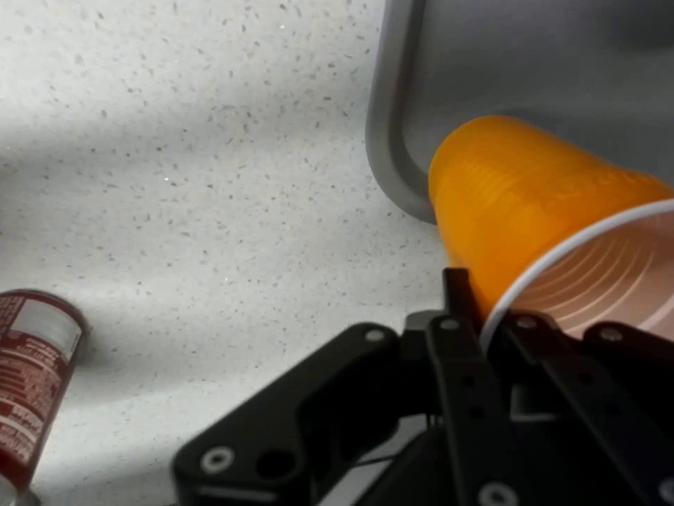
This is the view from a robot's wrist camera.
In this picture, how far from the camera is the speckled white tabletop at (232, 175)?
The speckled white tabletop at (232, 175) has a depth from the camera of 26.5 centimeters.
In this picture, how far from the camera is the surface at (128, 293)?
The surface at (128, 293) has a depth from the camera of 30.2 centimeters.
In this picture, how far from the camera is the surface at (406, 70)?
The surface at (406, 70) has a depth from the camera of 23.4 centimeters.
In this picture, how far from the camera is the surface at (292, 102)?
The surface at (292, 102) has a depth from the camera of 24.6 centimeters.
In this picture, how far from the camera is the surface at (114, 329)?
The surface at (114, 329) has a depth from the camera of 31.6 centimeters.
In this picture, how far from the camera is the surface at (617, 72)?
The surface at (617, 72) has a depth from the camera of 25.0 centimeters.
